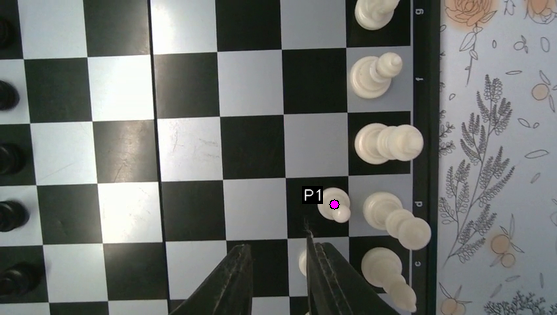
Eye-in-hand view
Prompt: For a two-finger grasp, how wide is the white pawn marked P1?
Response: That'd be about 0.016 m.

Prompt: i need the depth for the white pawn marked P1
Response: The depth is 0.135 m.

